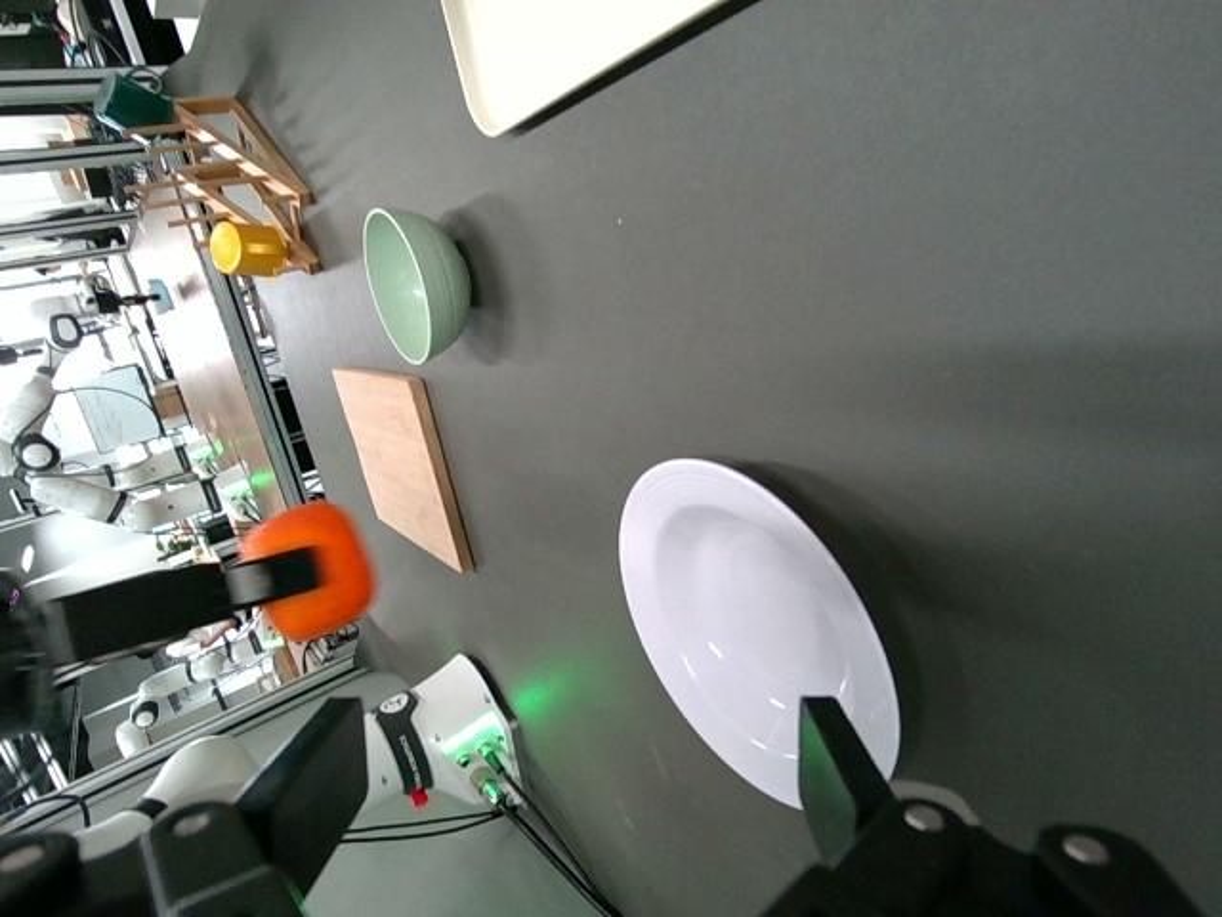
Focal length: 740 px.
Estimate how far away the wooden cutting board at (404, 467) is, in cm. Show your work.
True span ≈ 23.8 cm
Edges: (377, 372), (428, 552)
Apparent span = sqrt((428 - 377)^2 + (552 - 372)^2) = 187 px
Depth = focal length * true span / apparent span = 740 * 23.8 / 187 = 94.2 cm
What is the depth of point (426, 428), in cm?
82.5
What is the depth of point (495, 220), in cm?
56.6
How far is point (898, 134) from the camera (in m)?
0.29
